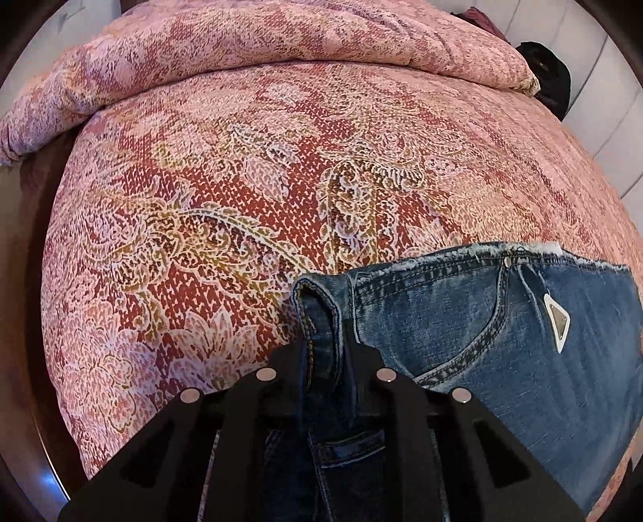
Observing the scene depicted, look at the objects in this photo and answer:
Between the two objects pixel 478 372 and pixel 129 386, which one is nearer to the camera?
pixel 129 386

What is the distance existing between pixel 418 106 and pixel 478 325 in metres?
0.227

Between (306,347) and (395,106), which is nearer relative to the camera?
(306,347)

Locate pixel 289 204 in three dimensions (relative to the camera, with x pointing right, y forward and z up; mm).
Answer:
(-16, 122, 34)

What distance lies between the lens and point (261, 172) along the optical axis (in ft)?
0.425

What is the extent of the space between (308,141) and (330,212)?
0.064 metres

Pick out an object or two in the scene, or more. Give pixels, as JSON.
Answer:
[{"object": "white triangular tag", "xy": [557, 319]}, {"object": "rolled quilt", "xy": [241, 52]}]

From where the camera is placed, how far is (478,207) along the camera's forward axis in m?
0.147

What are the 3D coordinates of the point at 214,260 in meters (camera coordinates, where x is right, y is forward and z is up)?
(-0.046, 0.100, 0.004)

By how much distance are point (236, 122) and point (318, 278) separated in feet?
0.446

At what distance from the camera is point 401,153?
0.520 ft

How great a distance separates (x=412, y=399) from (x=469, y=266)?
3.24 inches

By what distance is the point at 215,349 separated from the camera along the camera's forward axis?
8.4cm

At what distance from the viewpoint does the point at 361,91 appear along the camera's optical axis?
202 millimetres

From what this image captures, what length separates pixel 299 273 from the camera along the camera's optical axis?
0.349 feet

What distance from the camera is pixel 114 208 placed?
0.325 ft

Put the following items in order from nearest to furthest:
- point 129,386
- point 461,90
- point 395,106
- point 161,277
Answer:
point 129,386
point 161,277
point 395,106
point 461,90

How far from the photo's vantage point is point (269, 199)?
0.399 ft
